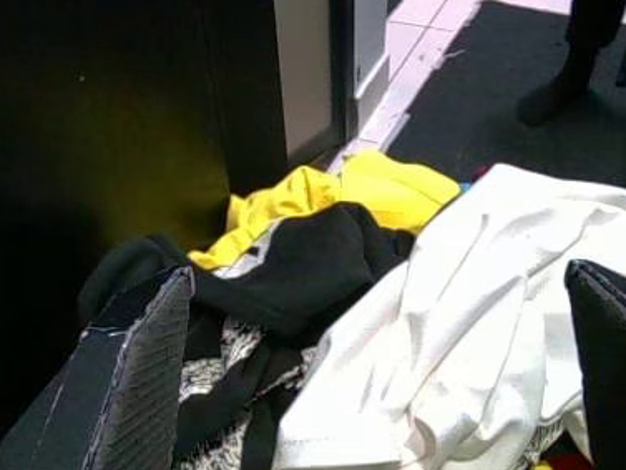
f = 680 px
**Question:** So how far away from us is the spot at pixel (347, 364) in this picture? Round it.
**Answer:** 11 inches

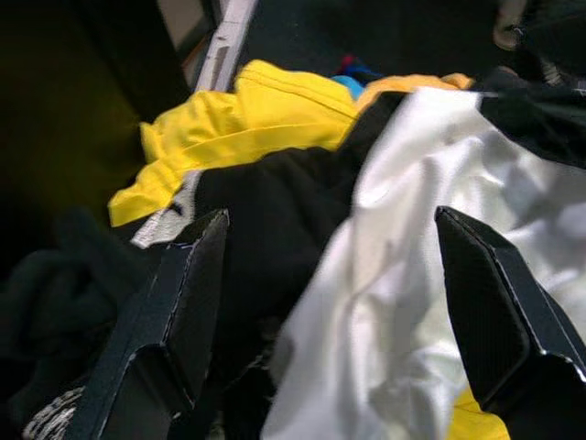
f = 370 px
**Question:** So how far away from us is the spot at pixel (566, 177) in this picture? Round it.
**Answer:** 6 inches

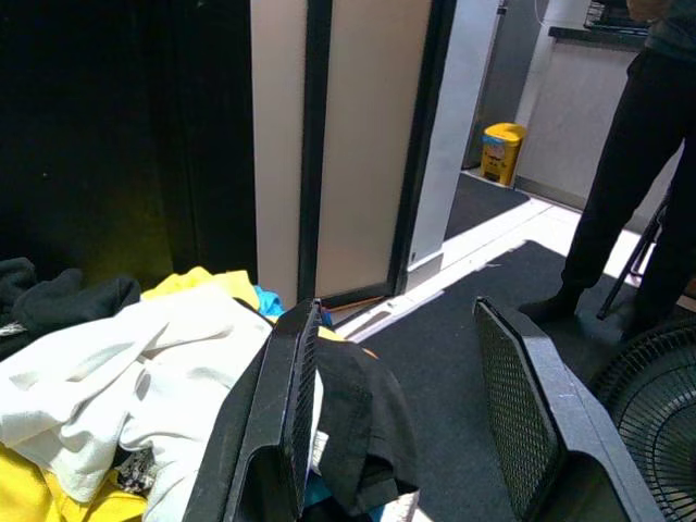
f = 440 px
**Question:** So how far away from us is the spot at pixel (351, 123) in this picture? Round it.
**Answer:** 40 inches

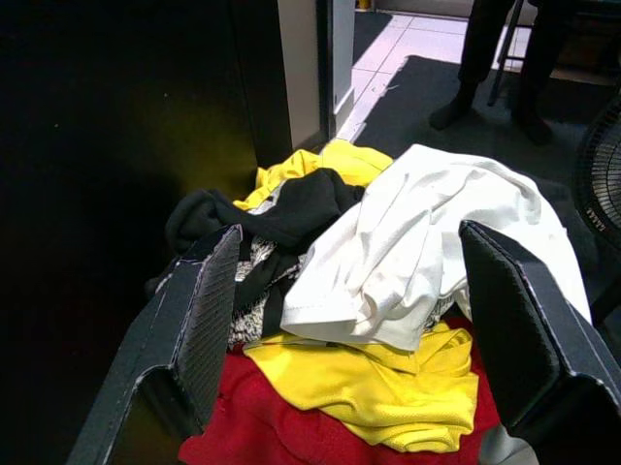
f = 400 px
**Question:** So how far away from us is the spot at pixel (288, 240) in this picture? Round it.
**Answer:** 11 inches

